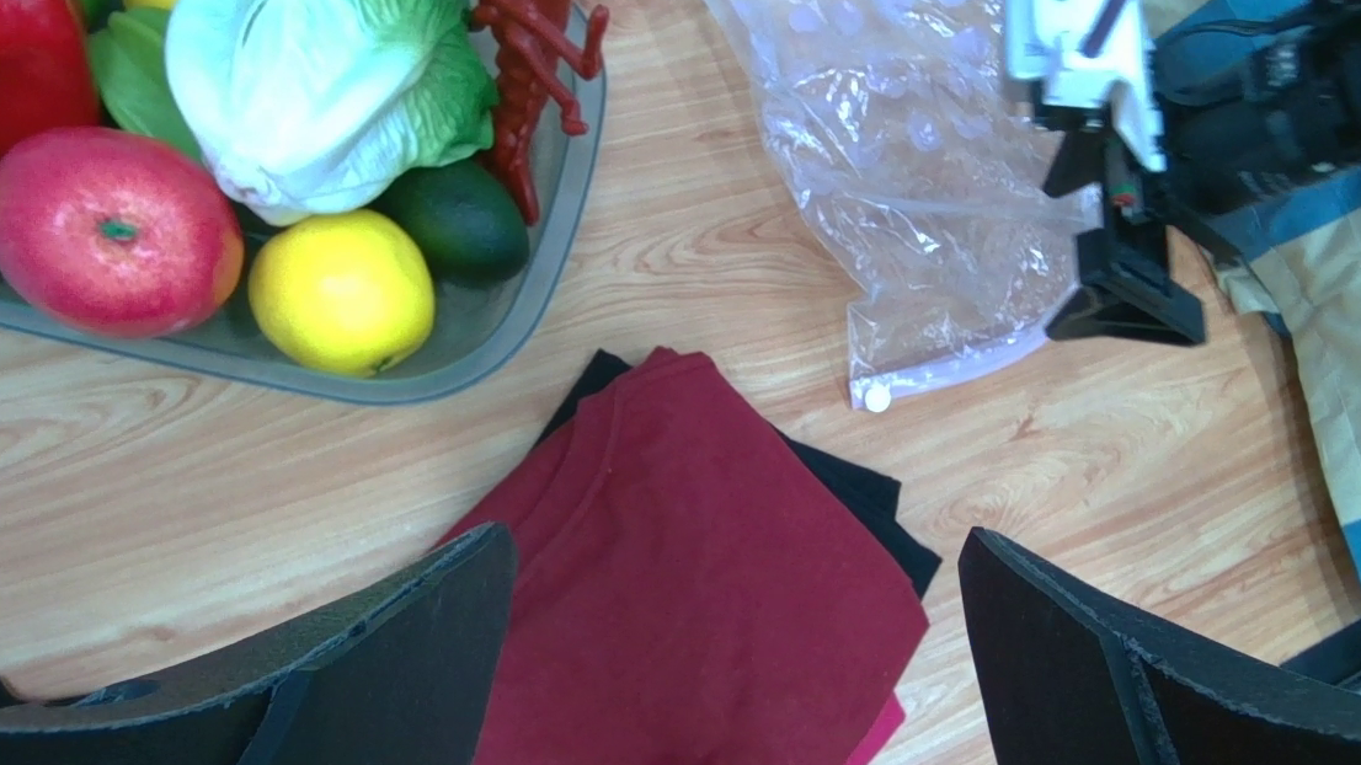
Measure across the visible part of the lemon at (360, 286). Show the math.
True span ≈ 7.8 cm
Opposite edges: (264, 335), (423, 255)
Span in the image = √((423 − 264)² + (335 − 255)²) = 178 px
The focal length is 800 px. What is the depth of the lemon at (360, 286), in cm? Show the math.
Depth = focal length × true span / span in the image = 800 × 7.8 / 178 = 35.1 cm
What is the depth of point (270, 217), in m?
0.328
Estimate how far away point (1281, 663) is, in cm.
52.2
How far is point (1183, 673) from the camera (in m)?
0.081
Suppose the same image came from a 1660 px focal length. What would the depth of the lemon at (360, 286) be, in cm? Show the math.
Depth = focal length × true span / span in the image = 1660 × 7.8 / 178 = 72.7 cm
